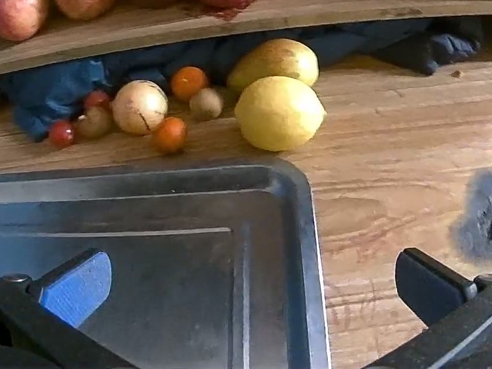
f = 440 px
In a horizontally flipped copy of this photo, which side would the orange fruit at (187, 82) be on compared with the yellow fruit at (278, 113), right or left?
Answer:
right
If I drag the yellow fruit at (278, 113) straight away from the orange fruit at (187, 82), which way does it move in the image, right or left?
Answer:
right
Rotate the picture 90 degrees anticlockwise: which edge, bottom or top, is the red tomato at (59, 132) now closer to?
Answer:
bottom
